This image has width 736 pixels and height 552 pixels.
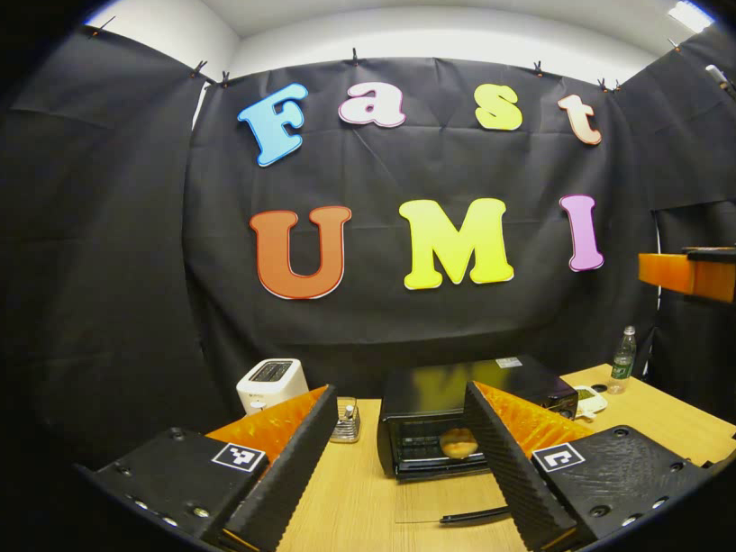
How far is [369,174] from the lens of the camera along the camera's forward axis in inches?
30.49

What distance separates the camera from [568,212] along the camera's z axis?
71.9cm

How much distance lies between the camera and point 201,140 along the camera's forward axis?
2.522 ft

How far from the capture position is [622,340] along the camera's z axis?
46.4 centimetres

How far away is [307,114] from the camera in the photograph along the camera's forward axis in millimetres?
780

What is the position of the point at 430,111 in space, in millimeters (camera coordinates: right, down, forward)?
(179, -591, 752)

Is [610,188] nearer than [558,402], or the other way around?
[558,402]

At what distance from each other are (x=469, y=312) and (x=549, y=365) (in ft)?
1.182

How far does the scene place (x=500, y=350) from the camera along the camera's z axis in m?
0.746

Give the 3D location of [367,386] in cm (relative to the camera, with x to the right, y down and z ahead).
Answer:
(-1.1, 36.6, 78.2)

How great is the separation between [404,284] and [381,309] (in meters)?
0.100

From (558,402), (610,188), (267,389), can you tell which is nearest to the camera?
(558,402)

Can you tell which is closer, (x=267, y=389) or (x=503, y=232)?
(x=267, y=389)

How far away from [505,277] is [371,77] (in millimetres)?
868

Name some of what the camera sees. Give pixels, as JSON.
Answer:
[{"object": "oven", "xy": [464, 420]}]

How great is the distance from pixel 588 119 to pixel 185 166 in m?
1.444

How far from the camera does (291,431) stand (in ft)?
0.321

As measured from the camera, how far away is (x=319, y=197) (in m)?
0.788
